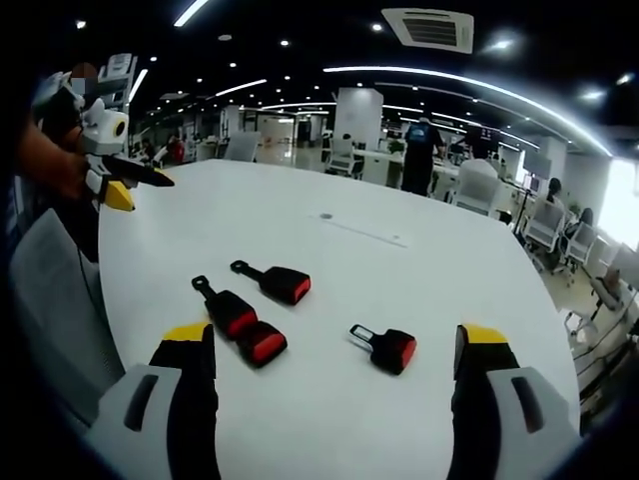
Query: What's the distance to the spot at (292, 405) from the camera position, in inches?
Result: 6.8 inches.
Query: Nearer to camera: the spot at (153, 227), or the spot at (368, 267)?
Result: The spot at (368, 267).
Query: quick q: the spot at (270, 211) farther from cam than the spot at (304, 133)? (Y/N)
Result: N.
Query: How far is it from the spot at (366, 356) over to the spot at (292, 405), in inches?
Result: 4.6 inches.
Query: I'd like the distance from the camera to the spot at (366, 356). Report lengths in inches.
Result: 9.6 inches.
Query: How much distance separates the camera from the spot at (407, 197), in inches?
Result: 40.7 inches.
